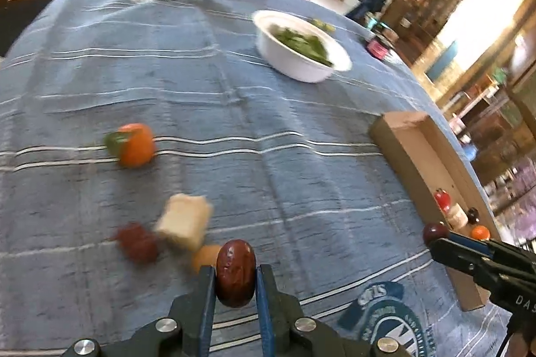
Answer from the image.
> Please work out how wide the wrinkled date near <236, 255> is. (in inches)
0.7
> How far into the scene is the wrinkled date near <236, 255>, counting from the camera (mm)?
117
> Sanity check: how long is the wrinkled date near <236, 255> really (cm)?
3.1
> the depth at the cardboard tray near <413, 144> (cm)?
38.0
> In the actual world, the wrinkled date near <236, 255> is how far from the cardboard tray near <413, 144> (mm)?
418
